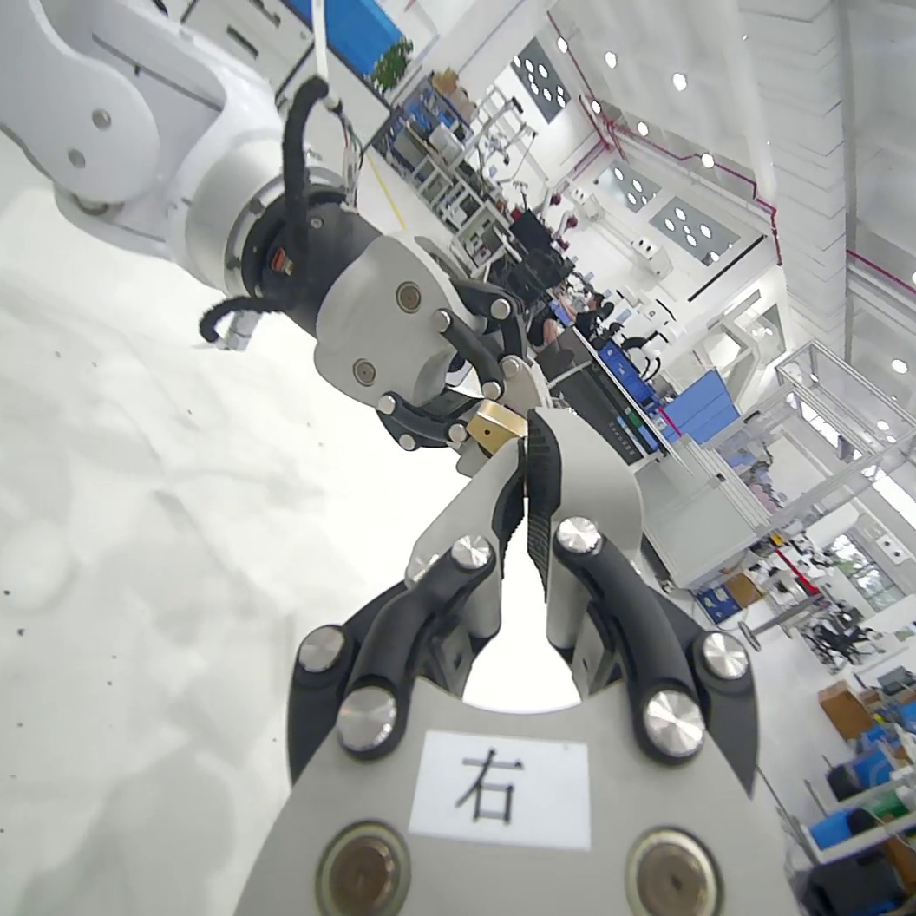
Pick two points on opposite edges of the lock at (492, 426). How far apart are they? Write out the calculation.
Real size ≈ 1.9 cm
Edges: (475, 441), (512, 411)
Size in pixels = √((512 - 475)² + (441 - 411)²) = 48 px
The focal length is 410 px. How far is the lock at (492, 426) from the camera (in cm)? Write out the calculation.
Depth = focal length × real size / size in pixels = 410 × 1.9 / 48 = 16.2 cm
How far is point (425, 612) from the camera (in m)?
0.075
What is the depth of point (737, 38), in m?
3.533
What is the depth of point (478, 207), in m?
5.309
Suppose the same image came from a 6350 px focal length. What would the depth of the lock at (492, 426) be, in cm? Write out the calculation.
Depth = focal length × real size / size in pixels = 6350 × 1.9 / 48 = 251.4 cm
